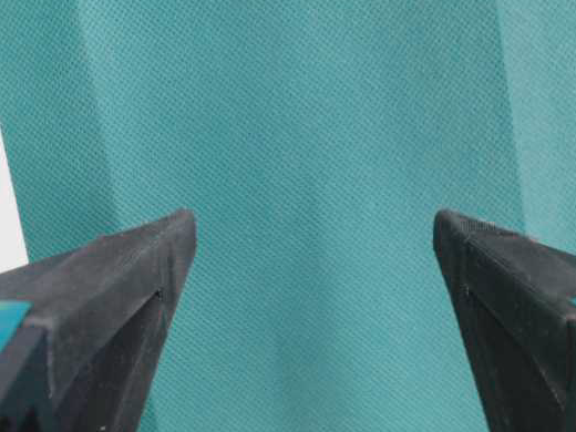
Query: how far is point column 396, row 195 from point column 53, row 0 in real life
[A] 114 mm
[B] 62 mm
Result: A
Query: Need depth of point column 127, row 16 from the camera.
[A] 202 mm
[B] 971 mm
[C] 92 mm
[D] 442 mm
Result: A
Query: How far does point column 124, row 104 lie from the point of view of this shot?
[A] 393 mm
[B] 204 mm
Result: B
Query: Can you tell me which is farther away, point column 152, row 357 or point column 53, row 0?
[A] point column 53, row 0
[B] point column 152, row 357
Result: A
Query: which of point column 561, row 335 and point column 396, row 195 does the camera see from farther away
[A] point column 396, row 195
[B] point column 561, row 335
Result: A
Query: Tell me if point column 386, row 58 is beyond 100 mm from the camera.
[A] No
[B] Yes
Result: B
